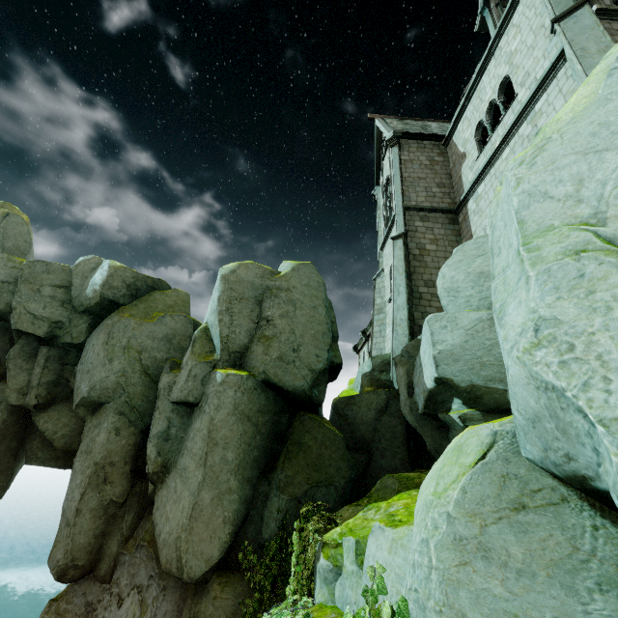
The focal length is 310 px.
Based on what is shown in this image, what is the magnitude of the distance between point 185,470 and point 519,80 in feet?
58.9

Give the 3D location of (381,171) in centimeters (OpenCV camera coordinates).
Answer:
(515, -972, 2183)

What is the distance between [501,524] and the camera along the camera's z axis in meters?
2.48

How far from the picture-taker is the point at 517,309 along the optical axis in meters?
2.27

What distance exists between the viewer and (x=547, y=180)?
97.7 inches

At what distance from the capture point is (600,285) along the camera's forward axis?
1.83 meters

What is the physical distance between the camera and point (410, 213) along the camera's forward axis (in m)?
16.5

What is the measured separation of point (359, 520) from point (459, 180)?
17006 mm

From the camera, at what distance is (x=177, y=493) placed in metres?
7.81

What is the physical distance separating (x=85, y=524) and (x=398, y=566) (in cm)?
926

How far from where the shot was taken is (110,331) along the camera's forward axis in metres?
10.1

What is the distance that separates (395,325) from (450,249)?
543 cm

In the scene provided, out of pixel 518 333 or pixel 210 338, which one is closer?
pixel 518 333

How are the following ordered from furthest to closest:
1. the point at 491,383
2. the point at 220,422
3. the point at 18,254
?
the point at 18,254
the point at 220,422
the point at 491,383

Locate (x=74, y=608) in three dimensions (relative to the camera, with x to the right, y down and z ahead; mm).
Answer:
(-6287, 8051, 8297)

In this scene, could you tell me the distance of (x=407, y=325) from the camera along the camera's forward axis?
13148 millimetres

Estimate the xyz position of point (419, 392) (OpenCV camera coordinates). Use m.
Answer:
(3.25, 2.45, 9.07)

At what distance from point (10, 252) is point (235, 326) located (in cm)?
1156

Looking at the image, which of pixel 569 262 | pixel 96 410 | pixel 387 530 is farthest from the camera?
pixel 96 410

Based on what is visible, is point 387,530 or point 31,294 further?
point 31,294

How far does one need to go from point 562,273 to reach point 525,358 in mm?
621

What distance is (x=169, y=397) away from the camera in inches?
350
